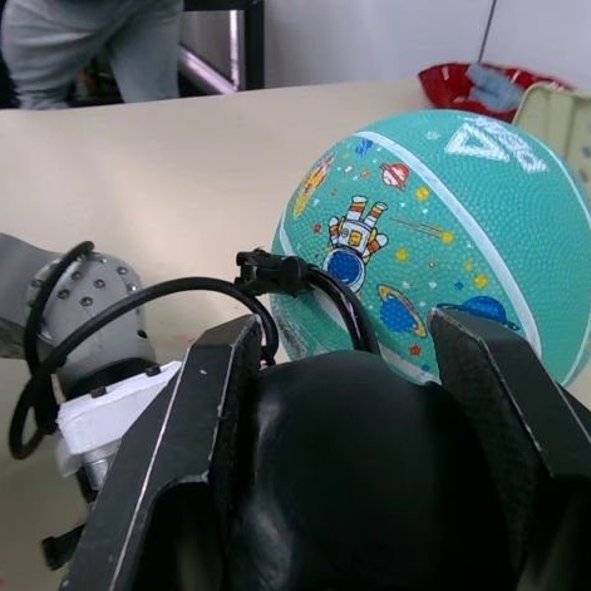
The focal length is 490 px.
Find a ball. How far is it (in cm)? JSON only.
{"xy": [446, 210], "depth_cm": 18.4}
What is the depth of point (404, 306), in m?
0.19
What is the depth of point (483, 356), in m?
0.07
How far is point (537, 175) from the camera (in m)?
0.19
